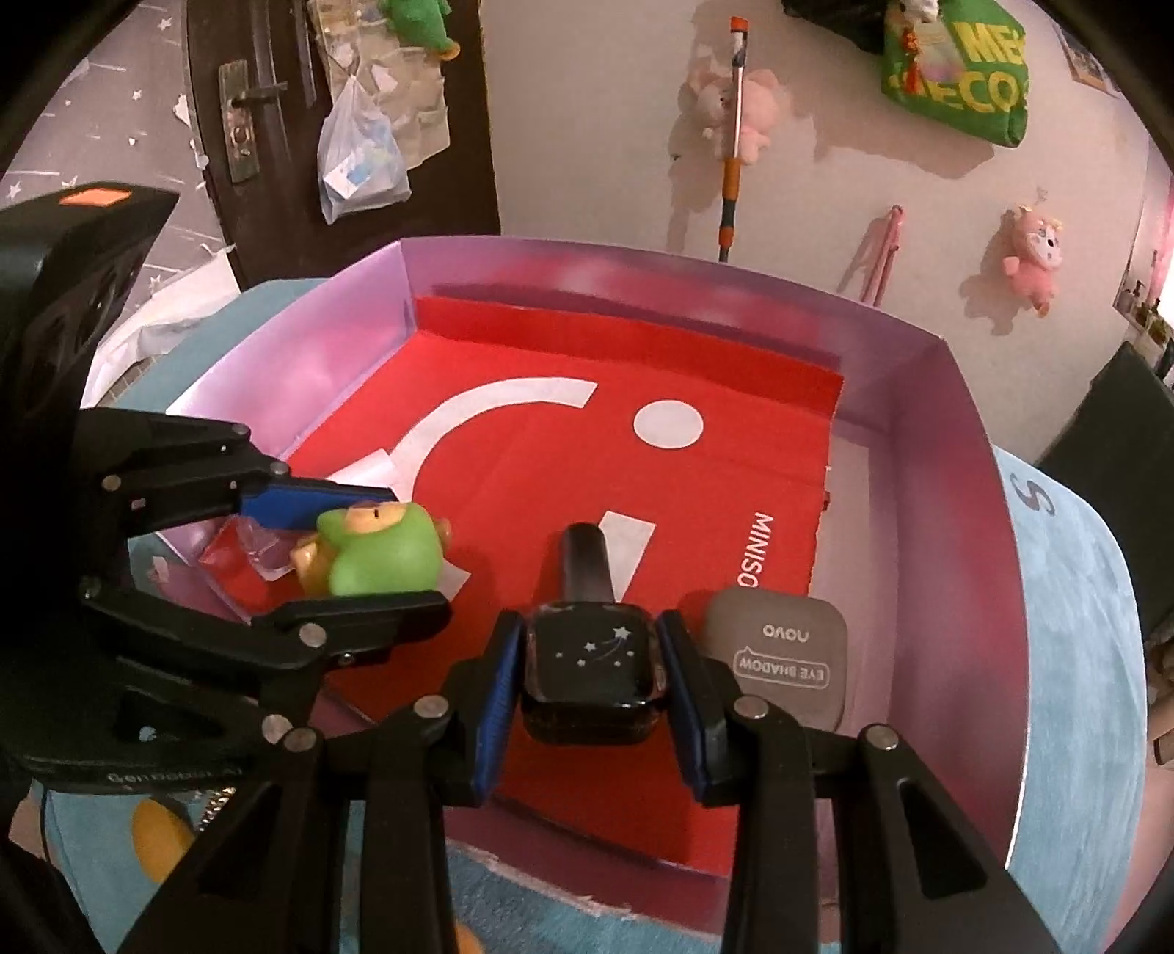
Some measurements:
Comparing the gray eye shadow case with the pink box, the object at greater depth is the pink box.
